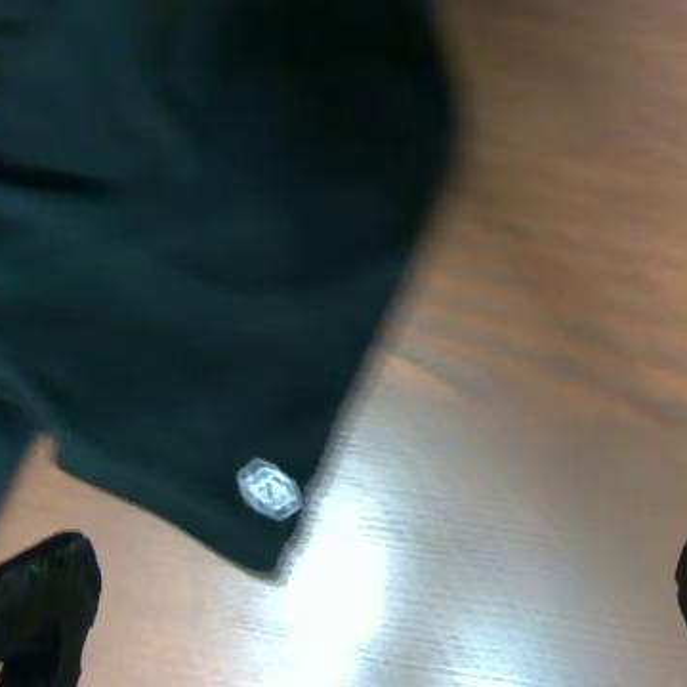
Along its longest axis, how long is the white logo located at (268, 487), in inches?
1.1 in
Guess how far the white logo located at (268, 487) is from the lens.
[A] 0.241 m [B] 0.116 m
A
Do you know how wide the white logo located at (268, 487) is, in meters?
0.019 m
